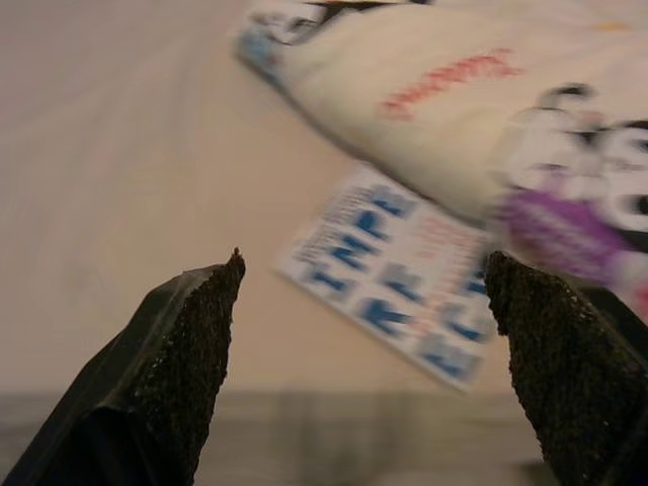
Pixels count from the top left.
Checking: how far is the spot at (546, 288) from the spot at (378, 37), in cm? 41.4 centimetres
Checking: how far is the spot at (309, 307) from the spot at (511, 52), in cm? 32.0 centimetres
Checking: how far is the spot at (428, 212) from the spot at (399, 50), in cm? 17.2 centimetres
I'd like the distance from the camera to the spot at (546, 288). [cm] 8.2 centimetres
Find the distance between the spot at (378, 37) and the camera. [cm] 43.1 centimetres
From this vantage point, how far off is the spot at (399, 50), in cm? 42.0 centimetres
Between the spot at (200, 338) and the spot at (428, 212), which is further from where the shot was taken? The spot at (428, 212)
